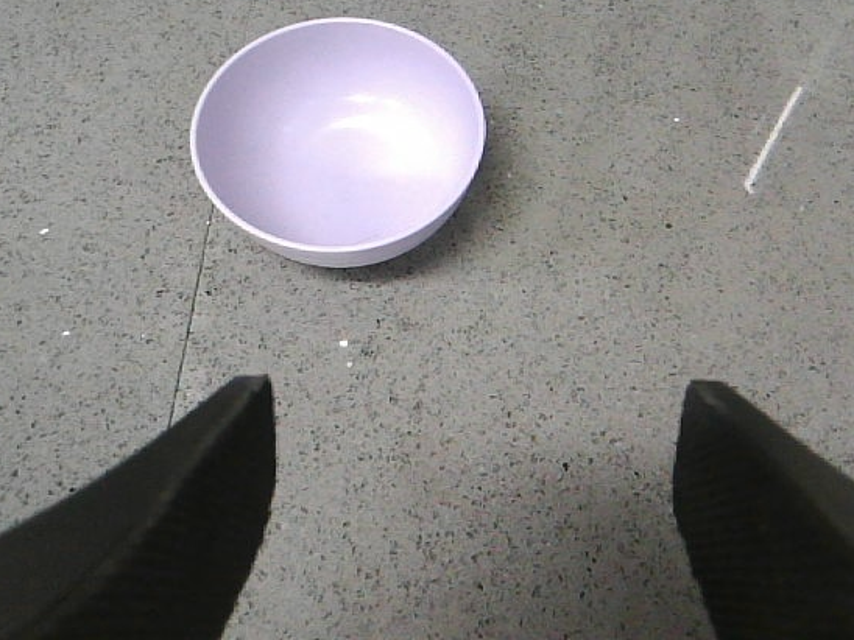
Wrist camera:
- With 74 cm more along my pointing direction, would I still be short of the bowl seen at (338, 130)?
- no
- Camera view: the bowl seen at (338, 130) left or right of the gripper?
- left
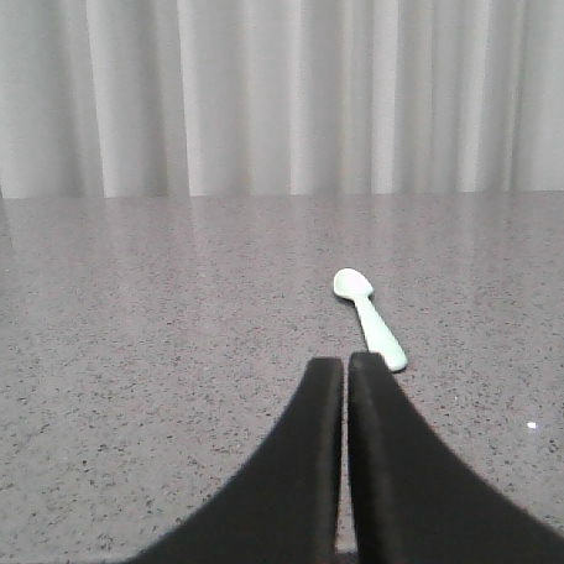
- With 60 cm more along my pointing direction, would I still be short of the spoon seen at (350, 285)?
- no
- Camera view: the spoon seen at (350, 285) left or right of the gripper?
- right
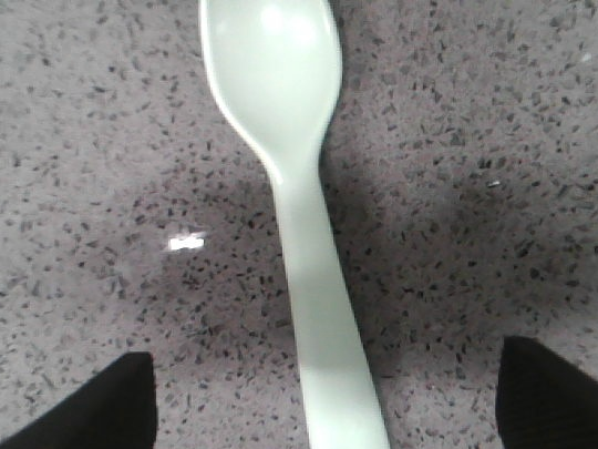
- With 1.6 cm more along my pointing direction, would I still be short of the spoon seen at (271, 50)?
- yes
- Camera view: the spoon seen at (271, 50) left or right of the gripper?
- left
